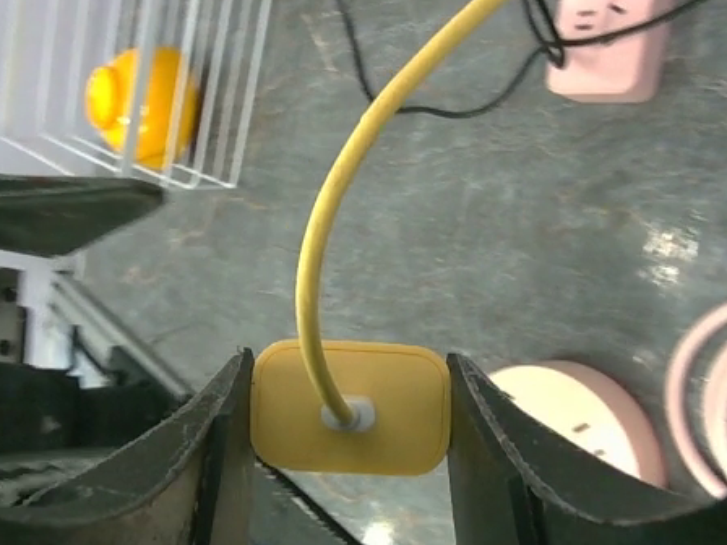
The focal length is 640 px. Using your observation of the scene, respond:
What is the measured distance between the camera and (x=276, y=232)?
494 millimetres

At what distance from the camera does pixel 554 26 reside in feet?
1.02

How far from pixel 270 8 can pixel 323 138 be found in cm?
13.3

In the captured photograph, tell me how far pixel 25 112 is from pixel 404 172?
554mm

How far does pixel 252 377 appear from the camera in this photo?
0.434 ft

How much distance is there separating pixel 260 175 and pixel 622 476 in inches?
18.03

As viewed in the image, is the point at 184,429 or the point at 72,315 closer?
the point at 184,429

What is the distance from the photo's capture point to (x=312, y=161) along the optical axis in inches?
18.38

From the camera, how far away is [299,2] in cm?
48.3

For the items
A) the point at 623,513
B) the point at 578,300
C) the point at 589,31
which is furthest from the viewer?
the point at 578,300

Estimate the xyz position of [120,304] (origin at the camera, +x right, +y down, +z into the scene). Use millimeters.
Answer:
(-264, 35, 688)

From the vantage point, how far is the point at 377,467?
0.13 meters

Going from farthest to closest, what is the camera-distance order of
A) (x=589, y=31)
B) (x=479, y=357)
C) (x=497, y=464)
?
1. (x=479, y=357)
2. (x=589, y=31)
3. (x=497, y=464)

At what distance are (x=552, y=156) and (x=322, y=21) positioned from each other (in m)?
0.22

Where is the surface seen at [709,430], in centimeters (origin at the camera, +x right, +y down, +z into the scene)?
(14.7, 6.7, 26.5)

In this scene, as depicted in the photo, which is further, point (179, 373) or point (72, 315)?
point (72, 315)

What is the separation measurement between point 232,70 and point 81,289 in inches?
14.86

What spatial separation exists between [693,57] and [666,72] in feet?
0.04

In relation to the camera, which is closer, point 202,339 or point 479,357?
point 479,357

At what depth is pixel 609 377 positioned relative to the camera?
0.30 meters

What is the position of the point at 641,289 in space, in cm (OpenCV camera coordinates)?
(13.0, 0.8, 29.4)

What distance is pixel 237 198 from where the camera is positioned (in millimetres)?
533

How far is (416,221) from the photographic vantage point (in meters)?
0.39
